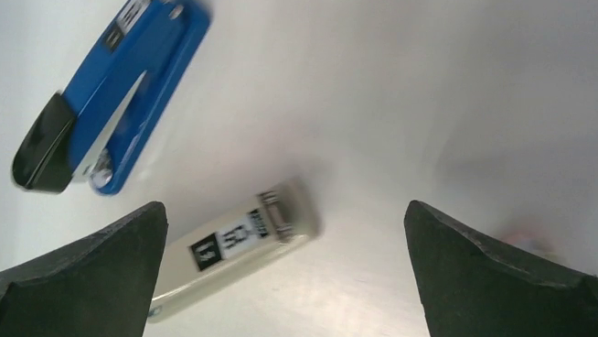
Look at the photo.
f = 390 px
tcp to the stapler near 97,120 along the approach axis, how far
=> 8.2 cm
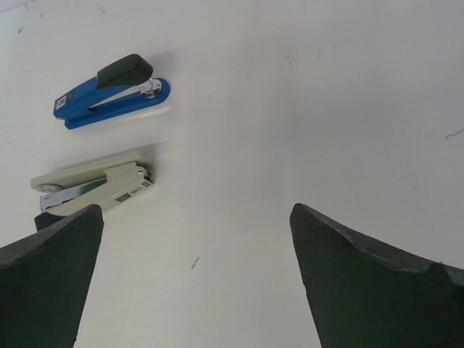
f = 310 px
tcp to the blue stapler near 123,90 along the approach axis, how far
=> 22.5 cm
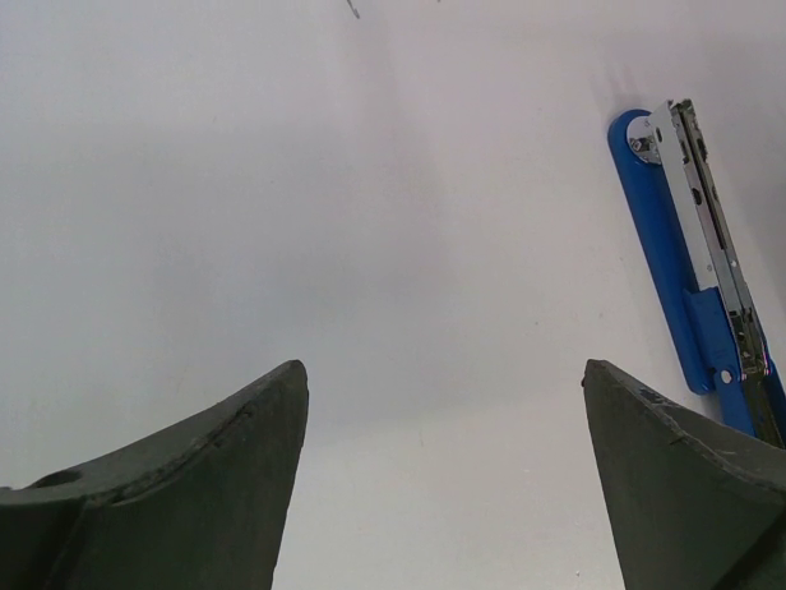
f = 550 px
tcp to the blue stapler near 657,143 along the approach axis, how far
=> 15.6 cm
